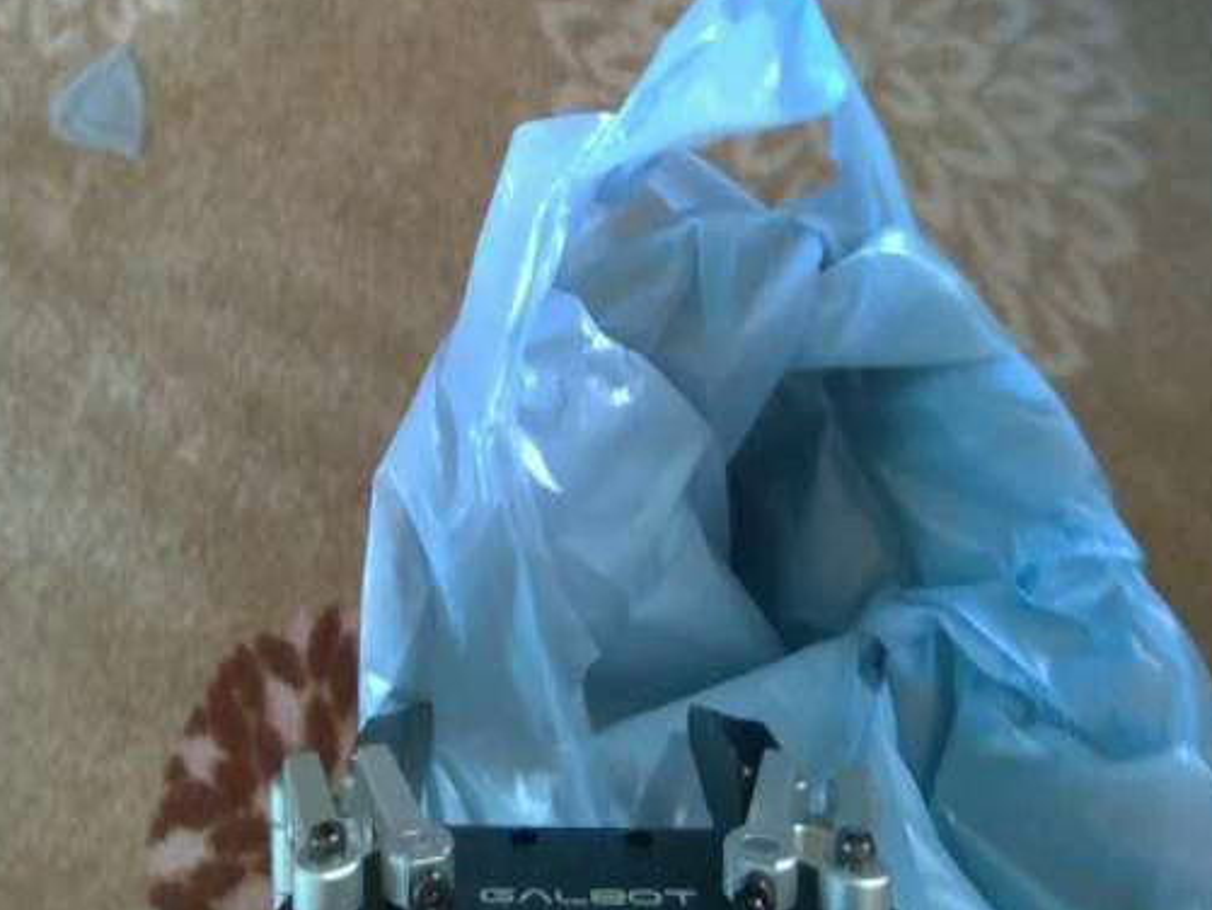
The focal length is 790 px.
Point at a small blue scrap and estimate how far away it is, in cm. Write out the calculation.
Pixel: (100, 105)
Edges: (49, 101), (146, 101)
Size in the image = 146 - 49 = 97 px
Real size ≈ 5.9 cm
Depth = focal length · real size / size in the image = 790 · 5.9 / 97 = 48.1 cm
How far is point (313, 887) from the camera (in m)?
0.13
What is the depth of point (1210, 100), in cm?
58.1
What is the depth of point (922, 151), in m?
0.55
